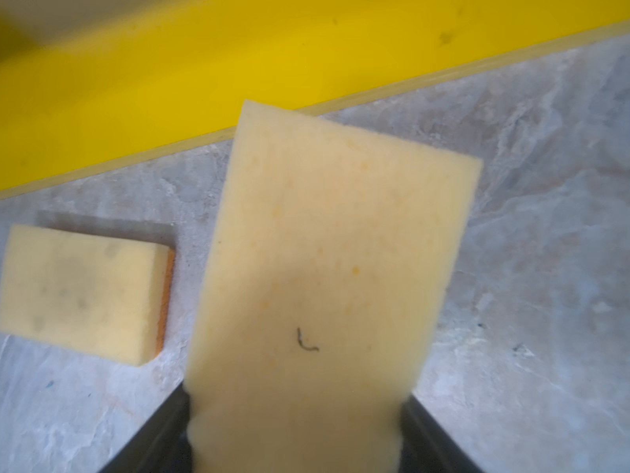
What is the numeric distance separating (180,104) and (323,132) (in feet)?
0.446

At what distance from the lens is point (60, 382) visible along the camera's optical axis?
0.174m

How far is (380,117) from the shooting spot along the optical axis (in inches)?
6.52

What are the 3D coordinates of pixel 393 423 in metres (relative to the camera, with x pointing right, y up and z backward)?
(0.022, -0.050, -0.078)

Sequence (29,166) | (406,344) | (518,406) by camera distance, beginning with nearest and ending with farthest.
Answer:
(406,344) → (518,406) → (29,166)

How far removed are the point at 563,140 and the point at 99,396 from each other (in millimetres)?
323

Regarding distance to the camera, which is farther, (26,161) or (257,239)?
(26,161)

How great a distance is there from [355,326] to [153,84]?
19.3 centimetres

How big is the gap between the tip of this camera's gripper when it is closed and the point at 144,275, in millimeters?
113

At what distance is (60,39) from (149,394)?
0.247 m

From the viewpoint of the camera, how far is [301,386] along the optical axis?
0.076 metres

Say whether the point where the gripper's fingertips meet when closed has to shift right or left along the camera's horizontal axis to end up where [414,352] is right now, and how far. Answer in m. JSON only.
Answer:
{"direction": "right", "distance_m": 0.038}

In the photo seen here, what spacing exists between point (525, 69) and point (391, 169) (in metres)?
0.145

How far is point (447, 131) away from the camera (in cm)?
16.2

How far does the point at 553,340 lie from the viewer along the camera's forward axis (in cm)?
15.1

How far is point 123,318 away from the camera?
0.151 m

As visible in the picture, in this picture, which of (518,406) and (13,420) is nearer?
(518,406)

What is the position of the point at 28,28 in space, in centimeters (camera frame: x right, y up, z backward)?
(-21.6, 14.8, -17.9)

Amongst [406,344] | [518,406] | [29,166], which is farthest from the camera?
[29,166]

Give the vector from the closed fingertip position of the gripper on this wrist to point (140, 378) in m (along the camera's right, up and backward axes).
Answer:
(-0.108, -0.039, -0.075)

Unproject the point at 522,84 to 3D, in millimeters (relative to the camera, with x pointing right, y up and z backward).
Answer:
(115, 80, -160)

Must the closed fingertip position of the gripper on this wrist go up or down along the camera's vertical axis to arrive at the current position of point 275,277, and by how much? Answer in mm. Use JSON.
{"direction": "up", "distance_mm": 39}

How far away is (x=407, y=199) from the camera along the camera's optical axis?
0.255 feet

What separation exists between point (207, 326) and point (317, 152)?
59mm

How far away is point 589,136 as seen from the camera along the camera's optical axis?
0.156 metres

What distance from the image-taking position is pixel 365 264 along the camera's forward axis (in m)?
0.077

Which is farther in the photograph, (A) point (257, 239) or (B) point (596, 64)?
(B) point (596, 64)
